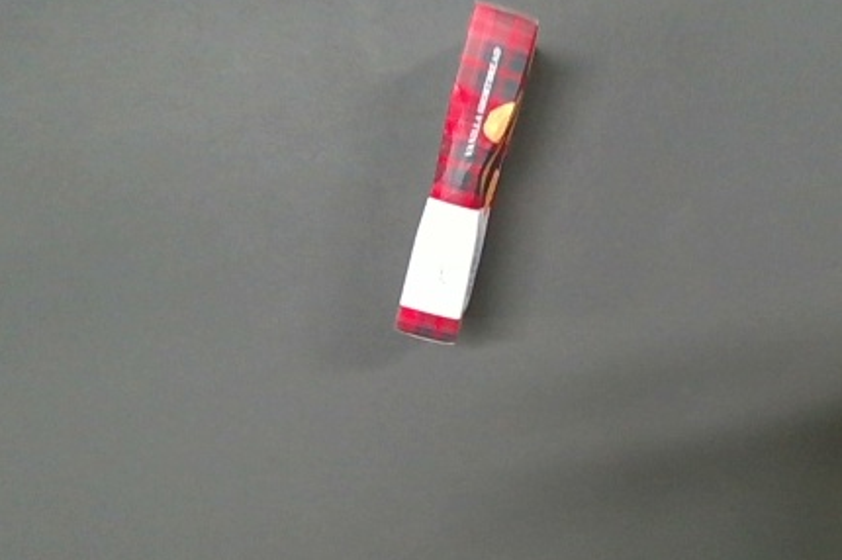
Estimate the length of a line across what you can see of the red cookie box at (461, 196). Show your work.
Physical size ≈ 20.9 cm
Endpoints: (426, 338), (508, 10)
Apparent size = √((508 - 426)² + (338 - 10)²) = 338 px
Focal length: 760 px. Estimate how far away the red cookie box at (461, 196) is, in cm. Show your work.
Distance from the camera = focal length × physical size / apparent size = 760 × 20.9 / 338 = 47.0 cm
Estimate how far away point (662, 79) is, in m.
0.559
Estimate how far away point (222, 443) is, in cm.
62.0
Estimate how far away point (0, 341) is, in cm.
59.2
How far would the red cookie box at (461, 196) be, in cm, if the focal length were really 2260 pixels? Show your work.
Distance from the camera = focal length × physical size / apparent size = 2260 × 20.9 / 338 = 139.7 cm
